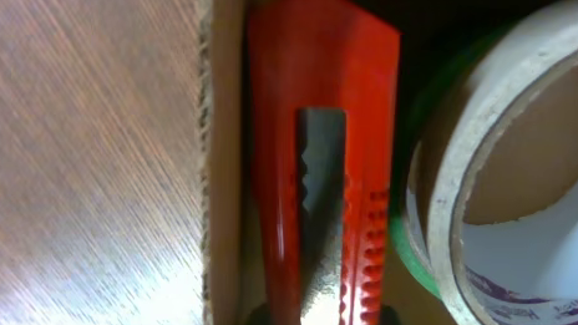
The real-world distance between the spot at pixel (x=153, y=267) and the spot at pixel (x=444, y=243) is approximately 6 inches.
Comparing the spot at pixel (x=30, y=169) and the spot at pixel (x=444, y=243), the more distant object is the spot at pixel (x=30, y=169).
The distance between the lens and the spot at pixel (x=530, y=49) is 3 inches.
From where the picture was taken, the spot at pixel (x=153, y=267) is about 8 inches away.
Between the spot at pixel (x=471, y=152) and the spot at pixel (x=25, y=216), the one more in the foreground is the spot at pixel (x=471, y=152).
